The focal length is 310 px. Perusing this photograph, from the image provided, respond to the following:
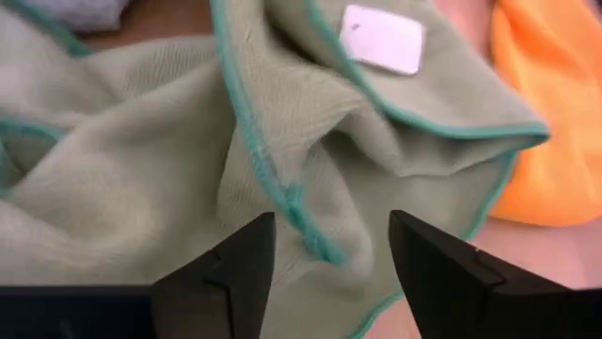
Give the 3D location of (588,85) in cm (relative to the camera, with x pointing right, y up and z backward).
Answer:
(20.3, 6.1, -21.5)

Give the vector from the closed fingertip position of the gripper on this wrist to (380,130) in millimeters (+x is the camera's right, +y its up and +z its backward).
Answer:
(23, 36, -22)

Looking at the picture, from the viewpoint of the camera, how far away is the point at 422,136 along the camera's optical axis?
0.154 metres

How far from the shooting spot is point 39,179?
0.093 m

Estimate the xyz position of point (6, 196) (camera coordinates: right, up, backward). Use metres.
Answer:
(-0.088, -0.007, -0.089)

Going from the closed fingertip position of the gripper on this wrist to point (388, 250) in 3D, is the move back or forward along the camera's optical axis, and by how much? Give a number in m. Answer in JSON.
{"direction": "forward", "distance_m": 0.038}

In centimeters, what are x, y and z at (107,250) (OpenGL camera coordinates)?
(-5.2, -2.1, -8.0)

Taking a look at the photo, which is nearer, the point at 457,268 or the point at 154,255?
the point at 457,268

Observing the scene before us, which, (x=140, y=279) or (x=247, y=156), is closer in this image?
(x=140, y=279)

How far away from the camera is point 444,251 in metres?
0.073

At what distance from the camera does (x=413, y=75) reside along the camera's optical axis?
0.577ft

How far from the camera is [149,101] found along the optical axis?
0.118 m

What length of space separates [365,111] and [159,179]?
0.081 m

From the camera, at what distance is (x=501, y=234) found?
194 mm

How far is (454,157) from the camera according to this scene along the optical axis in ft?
0.520

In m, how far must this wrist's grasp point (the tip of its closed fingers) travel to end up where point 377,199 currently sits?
0.055

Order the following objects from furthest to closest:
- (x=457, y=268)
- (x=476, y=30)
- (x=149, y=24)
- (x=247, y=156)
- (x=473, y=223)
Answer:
(x=476, y=30) → (x=149, y=24) → (x=473, y=223) → (x=247, y=156) → (x=457, y=268)

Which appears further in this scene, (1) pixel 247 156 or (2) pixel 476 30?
(2) pixel 476 30

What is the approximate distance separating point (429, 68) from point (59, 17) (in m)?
0.198

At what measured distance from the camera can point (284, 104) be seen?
102 millimetres

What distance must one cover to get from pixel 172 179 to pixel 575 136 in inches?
9.45

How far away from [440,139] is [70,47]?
194 mm

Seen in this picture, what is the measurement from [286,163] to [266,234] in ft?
0.081

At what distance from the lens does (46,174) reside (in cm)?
9.4

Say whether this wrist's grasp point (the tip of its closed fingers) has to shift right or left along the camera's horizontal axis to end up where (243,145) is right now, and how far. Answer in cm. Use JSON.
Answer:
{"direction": "left", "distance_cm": 3.7}

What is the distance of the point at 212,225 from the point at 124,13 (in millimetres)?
142

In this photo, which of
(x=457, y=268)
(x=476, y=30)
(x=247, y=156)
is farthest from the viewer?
(x=476, y=30)
